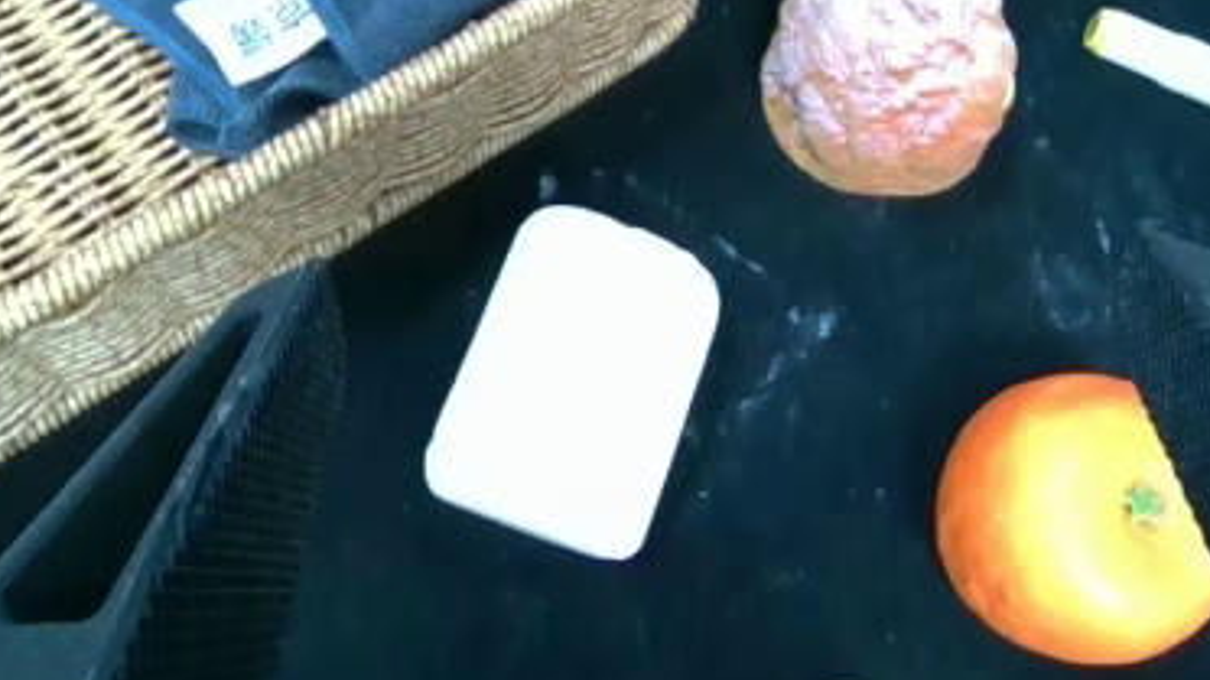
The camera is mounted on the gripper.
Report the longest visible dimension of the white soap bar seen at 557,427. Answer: Around 8.4 centimetres long.
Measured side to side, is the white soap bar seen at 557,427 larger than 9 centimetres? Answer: No.
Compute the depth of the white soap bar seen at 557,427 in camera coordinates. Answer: Maybe 26.8 centimetres.
